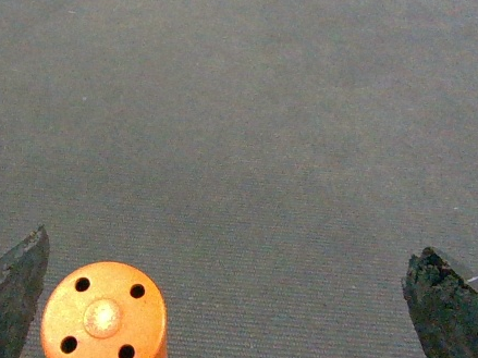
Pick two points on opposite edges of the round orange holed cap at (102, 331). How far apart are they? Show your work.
Physical size ~ 4.3 cm
Edge pixels: (41, 331), (166, 331)
Size in pixels = 166 - 41 = 125 px
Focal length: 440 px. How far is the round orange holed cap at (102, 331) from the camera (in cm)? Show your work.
Depth = focal length * physical size / size in pixels = 440 * 4.3 / 125 = 15.1 cm
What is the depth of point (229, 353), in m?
0.225
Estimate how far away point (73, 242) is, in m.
0.270
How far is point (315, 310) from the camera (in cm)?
24.2
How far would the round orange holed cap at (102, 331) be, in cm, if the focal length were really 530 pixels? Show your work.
Depth = focal length * physical size / size in pixels = 530 * 4.3 / 125 = 18.2 cm
